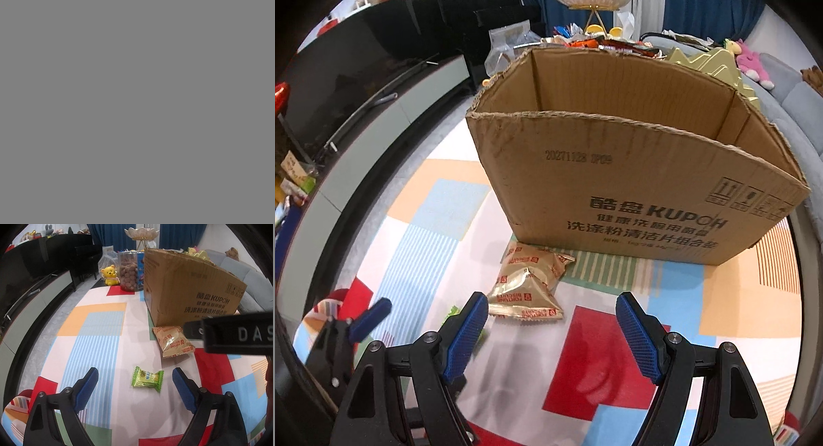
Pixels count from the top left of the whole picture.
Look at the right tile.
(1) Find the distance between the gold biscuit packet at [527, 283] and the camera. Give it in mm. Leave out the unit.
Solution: 162
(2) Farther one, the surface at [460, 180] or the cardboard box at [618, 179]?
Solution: surface at [460, 180]
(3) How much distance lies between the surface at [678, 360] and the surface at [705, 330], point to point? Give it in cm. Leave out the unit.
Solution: 15.6
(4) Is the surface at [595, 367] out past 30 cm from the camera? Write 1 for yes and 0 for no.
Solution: 0
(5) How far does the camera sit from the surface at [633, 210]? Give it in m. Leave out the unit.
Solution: 0.130
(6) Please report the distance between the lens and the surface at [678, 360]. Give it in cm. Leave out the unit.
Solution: 5.9
